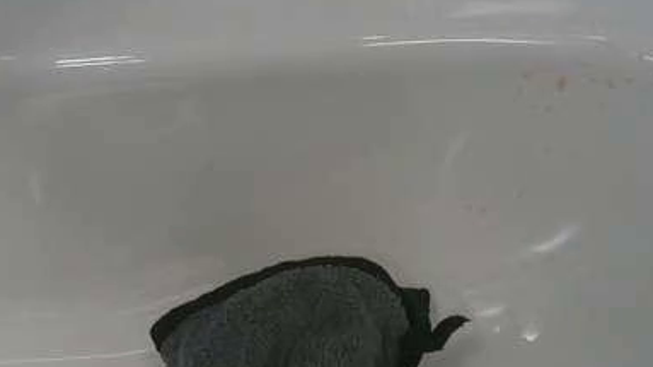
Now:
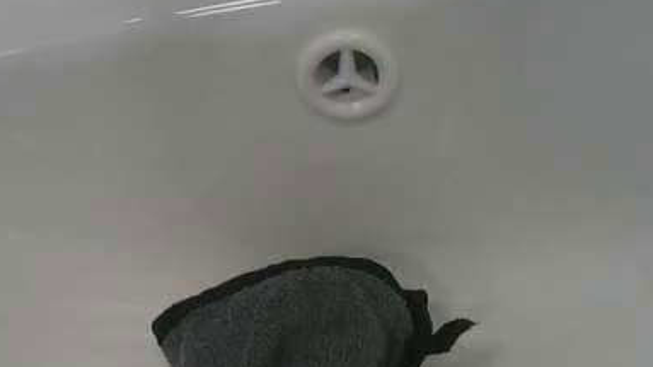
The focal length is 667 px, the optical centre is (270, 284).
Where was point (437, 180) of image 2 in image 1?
[15, 242]
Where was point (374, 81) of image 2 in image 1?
out of view
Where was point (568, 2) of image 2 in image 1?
[68, 103]
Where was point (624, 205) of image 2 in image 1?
[179, 265]
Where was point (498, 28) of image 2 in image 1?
[19, 120]
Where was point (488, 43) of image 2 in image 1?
[15, 132]
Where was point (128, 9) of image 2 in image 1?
out of view
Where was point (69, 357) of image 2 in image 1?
out of view
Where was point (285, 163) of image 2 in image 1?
out of view
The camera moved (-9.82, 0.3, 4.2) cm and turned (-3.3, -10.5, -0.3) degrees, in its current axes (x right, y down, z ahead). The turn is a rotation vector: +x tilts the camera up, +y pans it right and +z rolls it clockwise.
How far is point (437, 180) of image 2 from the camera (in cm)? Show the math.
Match in image 1: (15, 242)
Lens distortion: small
Corrected for the turn = (15, 242) rotated by (3.3, 10.5, 0.3) degrees = (147, 205)
Disparity in x = 147 - 437 = -290 px
Pixels from centre = 147 - 270 = -123 px
Depth = (focal length * move right - pixels from centre * move ahead) / disparity = (667 * (-9.82) - (-123) * 4.2) / (-290) = (-6549.94 - (-516.6)) / (-290) = -6033.34 / (-290) = 20.8 cm
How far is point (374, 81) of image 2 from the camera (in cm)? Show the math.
Match in image 1: out of view, so can't triangulate
Depth by eye: about 18.9 cm
